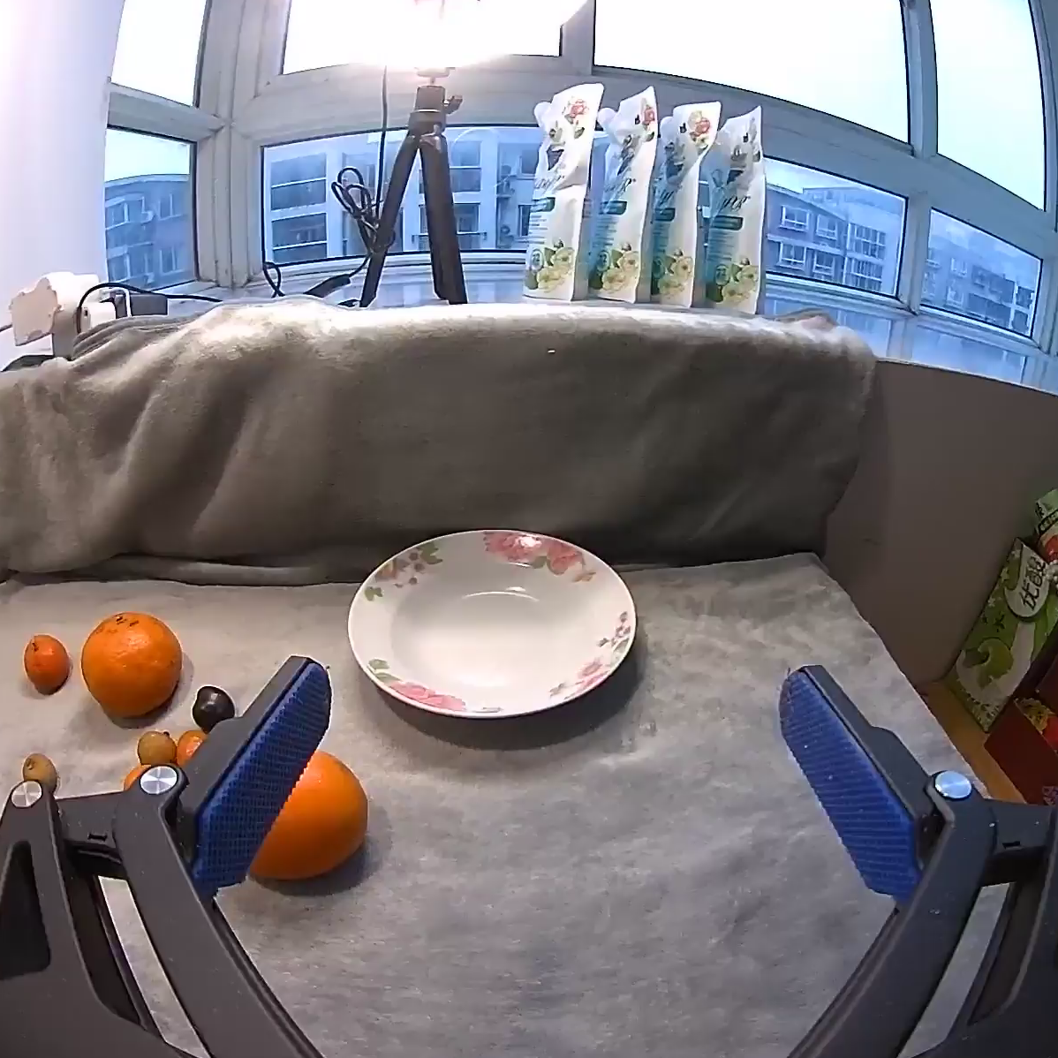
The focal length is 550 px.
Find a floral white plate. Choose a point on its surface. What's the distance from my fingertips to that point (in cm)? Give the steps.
Where the fingertips would meet: at (556, 663), depth ≈ 12.9 cm
Floral white plate: at (500, 622), depth ≈ 36.6 cm
Ahead = object depth − fingertip depth = 36.6 − 12.9 = 23.7 cm
Right of the fingertips ≈ -3.6 cm
Down from the fingertips ≈ 3.8 cm
Straight-line distance = √(ahead² + right² + down²) = √(23.7² + (-3.6)² + 3.8²) = 24.3 cm
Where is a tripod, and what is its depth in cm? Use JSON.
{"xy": [426, 143], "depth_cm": 36.4}
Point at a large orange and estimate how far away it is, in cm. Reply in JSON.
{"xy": [132, 657], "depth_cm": 24.8}
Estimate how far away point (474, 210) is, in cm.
103.2
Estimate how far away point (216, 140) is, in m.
0.756
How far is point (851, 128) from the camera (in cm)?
90.3
